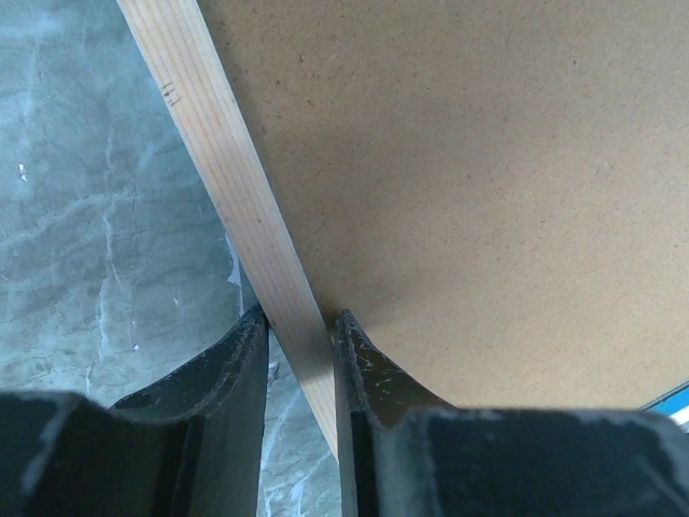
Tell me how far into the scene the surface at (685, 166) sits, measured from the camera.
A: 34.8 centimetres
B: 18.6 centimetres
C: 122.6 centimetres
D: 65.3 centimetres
B: 18.6 centimetres

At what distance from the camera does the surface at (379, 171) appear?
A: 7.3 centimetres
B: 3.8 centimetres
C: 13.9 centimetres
C: 13.9 centimetres

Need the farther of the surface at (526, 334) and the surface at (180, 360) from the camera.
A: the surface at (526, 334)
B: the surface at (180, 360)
A: the surface at (526, 334)

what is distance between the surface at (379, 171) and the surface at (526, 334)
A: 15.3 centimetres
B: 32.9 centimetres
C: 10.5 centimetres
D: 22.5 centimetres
C: 10.5 centimetres

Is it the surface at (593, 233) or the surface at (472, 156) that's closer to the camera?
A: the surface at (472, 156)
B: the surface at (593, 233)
A: the surface at (472, 156)

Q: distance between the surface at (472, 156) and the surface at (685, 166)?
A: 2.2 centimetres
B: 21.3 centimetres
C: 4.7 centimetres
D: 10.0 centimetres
D: 10.0 centimetres

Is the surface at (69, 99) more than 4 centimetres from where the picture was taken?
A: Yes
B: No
A: Yes

